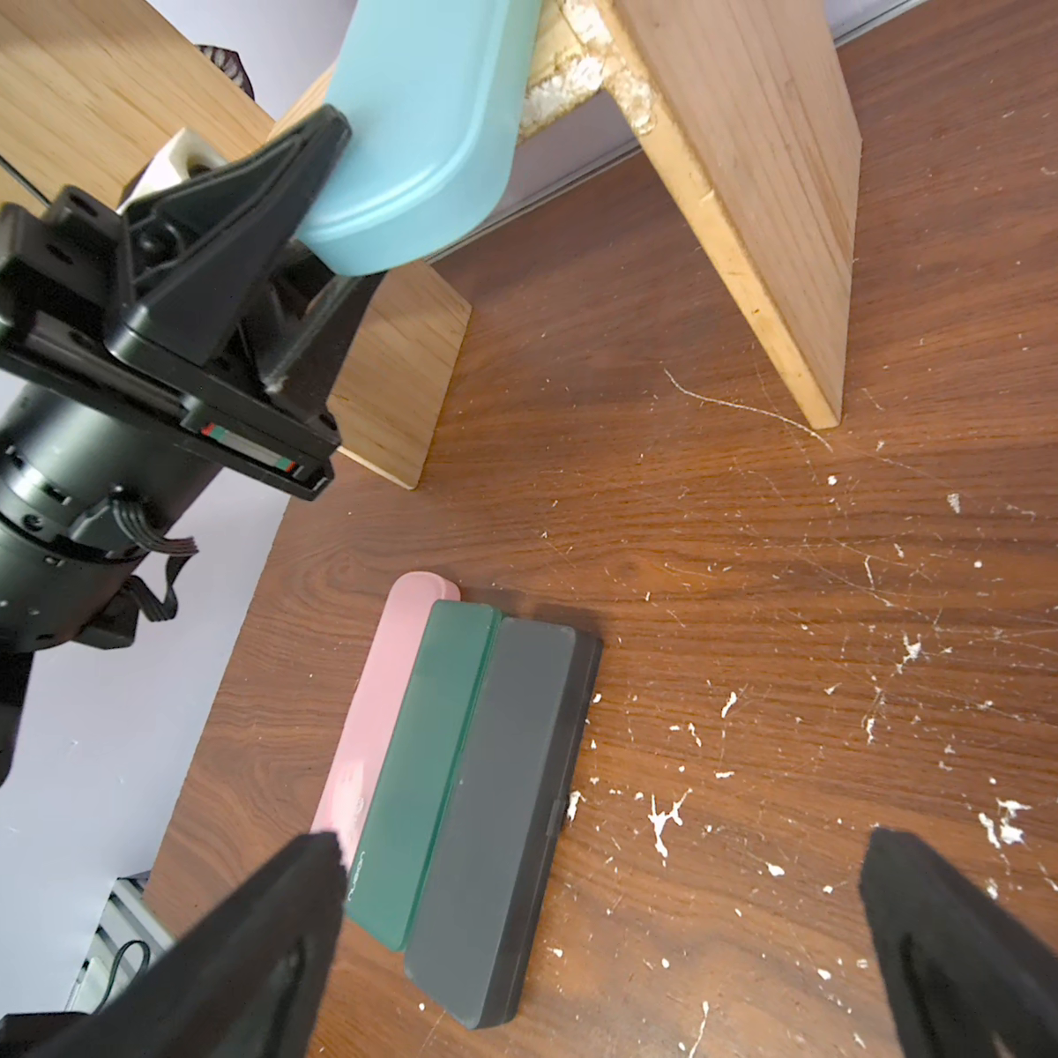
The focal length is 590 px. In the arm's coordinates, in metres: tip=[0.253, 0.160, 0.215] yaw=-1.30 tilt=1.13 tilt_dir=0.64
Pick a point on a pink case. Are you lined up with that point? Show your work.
Pink case: pixel (419, 589)
Where the gripper would land if lowered straight down: (906, 903)
Offset right in the picture: about -0.308 m
Offset up in the picture: about 0.204 m
Picture right, in the arm's axes = (cos(yaw), sin(yaw)) = (cos(-1.30), sin(-1.30)) = (0.267, -0.964)
Picture up, in the arm's axes = (-sin(yaw), cos(yaw)) = (0.964, 0.267)
Move = offset right * picture right + offset up * picture up = -0.308 * (0.267, -0.964) + 0.204 * (0.964, 0.267) = (0.114, 0.351) m
New position = tip + move = (0.253, 0.160) + (0.114, 0.351) = (0.367, 0.511) m
Length of the move = sqrt(0.114^2 + 0.351^2) = 0.369 m
Lined up (within 0.02 m)? 0.369 >= 0.02, so no
